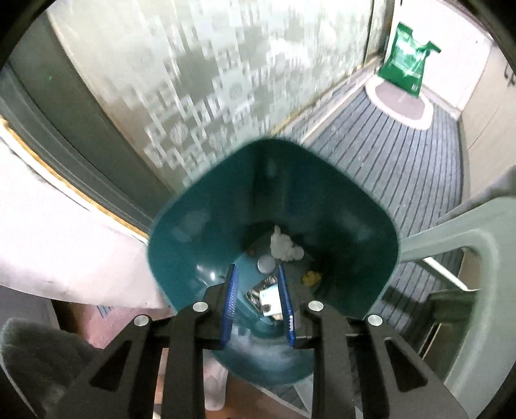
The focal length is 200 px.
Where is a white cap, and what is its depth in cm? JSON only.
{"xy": [265, 264], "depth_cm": 43.4}
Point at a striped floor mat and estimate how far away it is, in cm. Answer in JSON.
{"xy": [402, 154], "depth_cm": 53.5}
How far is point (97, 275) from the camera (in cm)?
18.7
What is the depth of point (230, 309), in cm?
8.8
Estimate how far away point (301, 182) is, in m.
0.26
